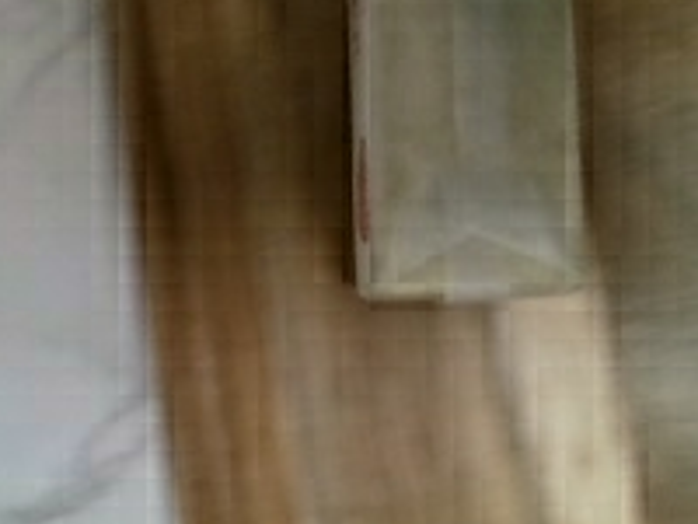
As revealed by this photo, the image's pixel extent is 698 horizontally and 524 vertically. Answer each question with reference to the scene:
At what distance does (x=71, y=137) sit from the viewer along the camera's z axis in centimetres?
24.6

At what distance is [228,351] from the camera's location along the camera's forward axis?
227 millimetres

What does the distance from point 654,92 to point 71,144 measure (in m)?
0.127

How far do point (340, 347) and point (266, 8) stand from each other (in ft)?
0.238

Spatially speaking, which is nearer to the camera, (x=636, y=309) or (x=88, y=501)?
(x=636, y=309)

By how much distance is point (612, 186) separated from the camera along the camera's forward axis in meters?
0.214

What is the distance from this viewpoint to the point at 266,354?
22.5 cm

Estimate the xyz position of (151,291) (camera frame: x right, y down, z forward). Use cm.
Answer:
(-4.3, 0.7, 23.3)

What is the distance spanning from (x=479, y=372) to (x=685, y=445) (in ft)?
0.129

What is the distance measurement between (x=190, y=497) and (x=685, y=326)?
0.345ft

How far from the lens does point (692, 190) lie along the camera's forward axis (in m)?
0.212

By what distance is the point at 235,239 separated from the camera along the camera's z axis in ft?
0.743

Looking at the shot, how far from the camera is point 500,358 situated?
21.6 cm

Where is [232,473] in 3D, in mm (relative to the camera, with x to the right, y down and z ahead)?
(-25, 44, 226)

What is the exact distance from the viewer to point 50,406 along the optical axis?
0.813 ft

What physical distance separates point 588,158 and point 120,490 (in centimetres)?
12.6

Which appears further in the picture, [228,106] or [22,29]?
[22,29]

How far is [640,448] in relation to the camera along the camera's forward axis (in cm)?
21.2

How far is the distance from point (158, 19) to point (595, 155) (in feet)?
0.313

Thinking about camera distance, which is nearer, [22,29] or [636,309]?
[636,309]

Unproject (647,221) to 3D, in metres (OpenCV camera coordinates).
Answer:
(0.056, -0.008, 0.213)
